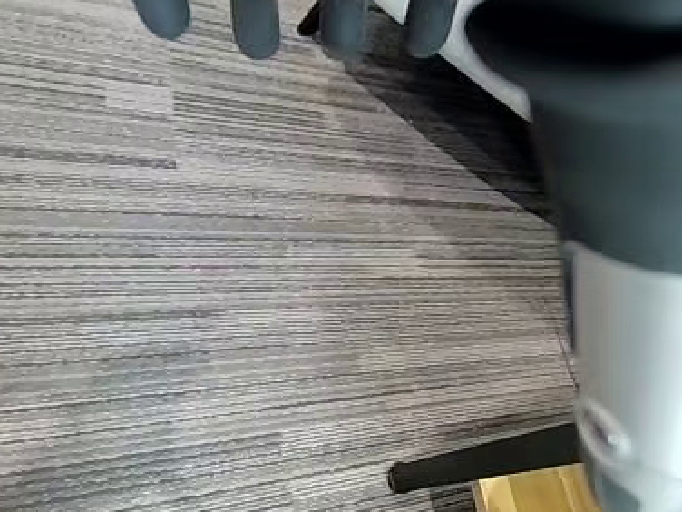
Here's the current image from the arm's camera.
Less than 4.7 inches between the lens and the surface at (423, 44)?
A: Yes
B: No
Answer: B
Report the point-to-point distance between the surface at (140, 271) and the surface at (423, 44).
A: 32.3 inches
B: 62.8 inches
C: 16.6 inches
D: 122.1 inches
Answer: C
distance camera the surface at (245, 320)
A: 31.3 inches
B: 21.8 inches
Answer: B
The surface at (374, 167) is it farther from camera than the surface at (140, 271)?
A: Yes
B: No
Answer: A
